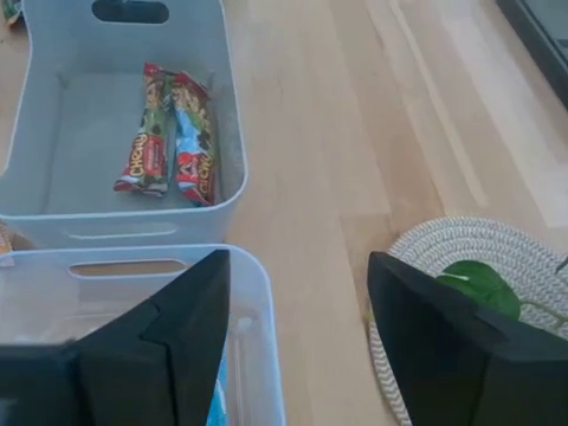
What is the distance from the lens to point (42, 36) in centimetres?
27.0

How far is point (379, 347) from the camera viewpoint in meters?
0.257

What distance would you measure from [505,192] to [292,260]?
0.213 metres

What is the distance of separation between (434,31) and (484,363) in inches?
19.19

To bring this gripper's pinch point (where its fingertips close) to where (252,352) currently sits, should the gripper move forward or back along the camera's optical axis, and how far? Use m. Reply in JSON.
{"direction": "forward", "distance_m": 0.131}

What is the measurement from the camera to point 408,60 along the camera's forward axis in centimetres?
42.4

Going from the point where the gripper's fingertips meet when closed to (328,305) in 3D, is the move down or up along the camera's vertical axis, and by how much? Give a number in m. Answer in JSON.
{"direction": "down", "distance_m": 0.046}

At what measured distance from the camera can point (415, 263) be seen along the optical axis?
28.7cm

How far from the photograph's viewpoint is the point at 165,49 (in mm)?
321

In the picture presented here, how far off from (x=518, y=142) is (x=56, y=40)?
42.5 centimetres

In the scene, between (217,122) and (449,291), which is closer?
(449,291)

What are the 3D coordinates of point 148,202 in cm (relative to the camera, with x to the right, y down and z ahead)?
(-10.0, -0.7, 27.8)

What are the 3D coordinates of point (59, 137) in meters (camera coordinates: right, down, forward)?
(-0.175, -0.059, 0.290)

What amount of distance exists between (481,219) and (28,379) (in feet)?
1.127

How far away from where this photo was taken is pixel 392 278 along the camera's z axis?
92 millimetres

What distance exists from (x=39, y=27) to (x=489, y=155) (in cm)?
39.4

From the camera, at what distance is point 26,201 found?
0.229 m

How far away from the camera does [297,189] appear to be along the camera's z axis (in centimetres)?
31.1

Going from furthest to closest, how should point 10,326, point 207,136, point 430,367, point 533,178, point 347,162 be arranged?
point 533,178, point 347,162, point 207,136, point 10,326, point 430,367

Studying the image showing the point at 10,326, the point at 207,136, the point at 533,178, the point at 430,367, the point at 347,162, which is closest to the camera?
the point at 430,367

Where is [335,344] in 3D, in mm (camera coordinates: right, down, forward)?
(33, 87, 254)

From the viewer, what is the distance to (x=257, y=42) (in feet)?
1.294

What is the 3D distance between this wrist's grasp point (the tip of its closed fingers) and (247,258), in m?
0.090

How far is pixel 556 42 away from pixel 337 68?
0.917 ft

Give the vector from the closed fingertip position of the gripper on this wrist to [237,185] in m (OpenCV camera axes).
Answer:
(-0.036, -0.036, 0.139)

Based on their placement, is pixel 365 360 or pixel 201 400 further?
pixel 365 360

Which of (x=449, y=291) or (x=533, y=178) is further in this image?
(x=533, y=178)
